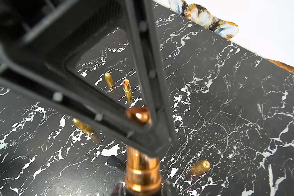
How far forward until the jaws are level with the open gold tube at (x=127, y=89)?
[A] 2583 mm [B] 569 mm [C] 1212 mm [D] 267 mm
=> D
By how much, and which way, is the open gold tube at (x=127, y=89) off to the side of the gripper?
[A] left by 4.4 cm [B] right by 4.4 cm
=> A
